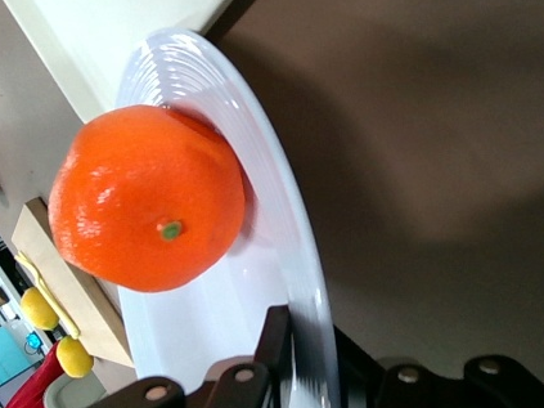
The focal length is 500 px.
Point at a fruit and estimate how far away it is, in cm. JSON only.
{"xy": [40, 313], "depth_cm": 87.2}
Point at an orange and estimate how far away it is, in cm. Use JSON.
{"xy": [148, 204], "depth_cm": 16.3}
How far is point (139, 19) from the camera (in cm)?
23.0
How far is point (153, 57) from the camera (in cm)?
19.1
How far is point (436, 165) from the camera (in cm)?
15.3
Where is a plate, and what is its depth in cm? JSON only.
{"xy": [188, 328], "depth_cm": 26.0}
